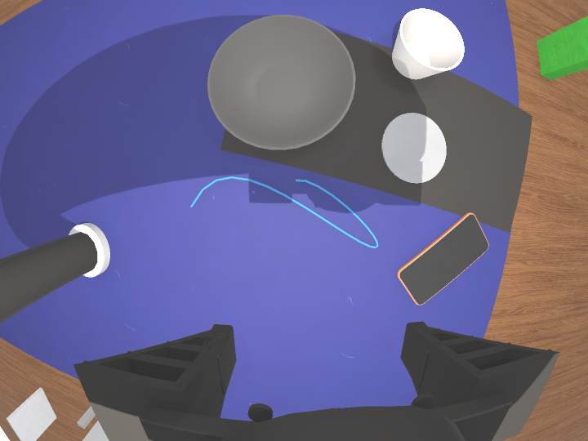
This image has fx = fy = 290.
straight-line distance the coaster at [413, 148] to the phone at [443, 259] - 6.5in
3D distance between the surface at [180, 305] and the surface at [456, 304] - 17.2in
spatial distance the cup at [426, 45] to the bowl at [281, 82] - 8.4in
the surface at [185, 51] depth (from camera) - 13.5in
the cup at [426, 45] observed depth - 12.5in
